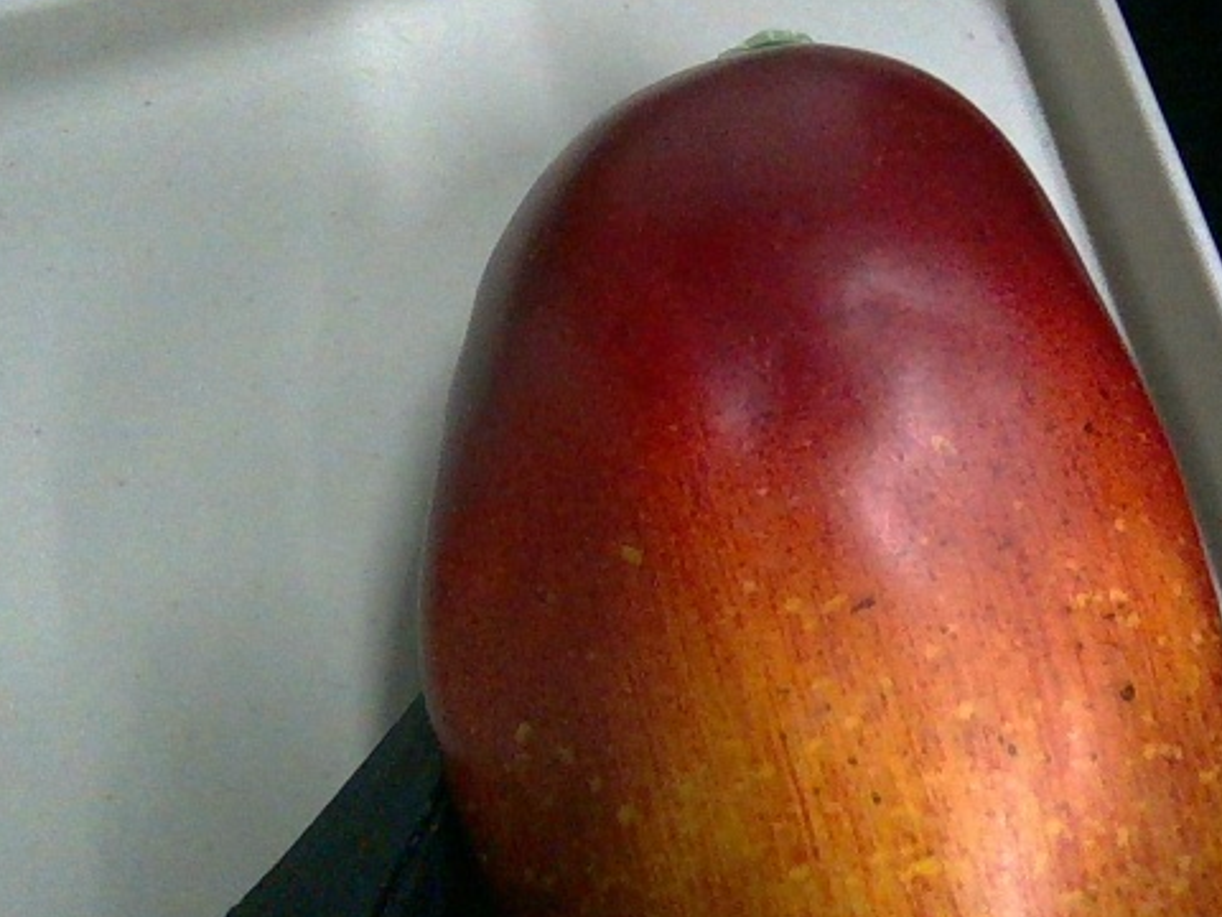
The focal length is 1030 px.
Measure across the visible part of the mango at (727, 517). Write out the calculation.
Physical size ≈ 5.3 cm
Endpoints: (439, 517), (1192, 517)
Apparent size = 1192 − 439 = 753 px
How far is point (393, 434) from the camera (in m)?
0.12
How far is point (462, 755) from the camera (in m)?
0.07
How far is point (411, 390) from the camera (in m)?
0.12
